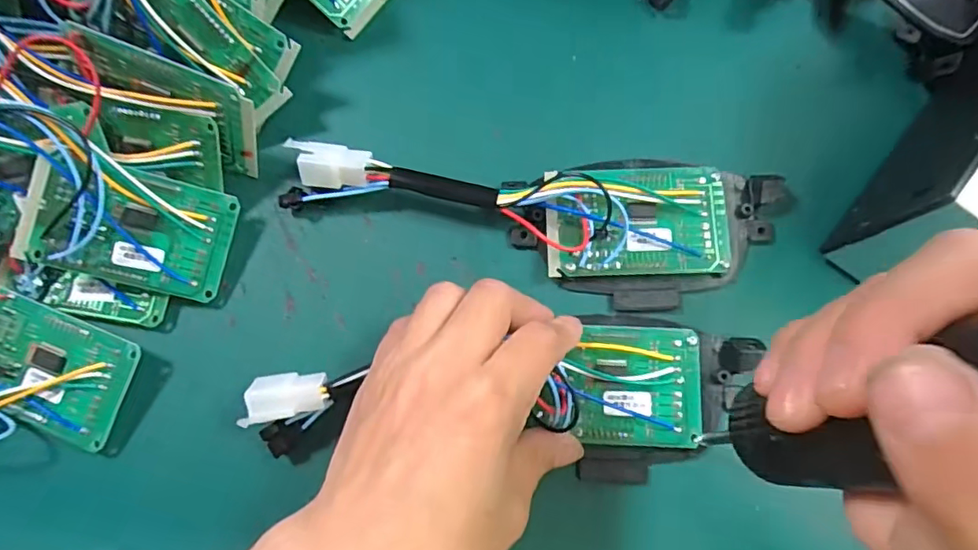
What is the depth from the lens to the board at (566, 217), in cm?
25.1
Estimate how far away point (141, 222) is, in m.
0.236
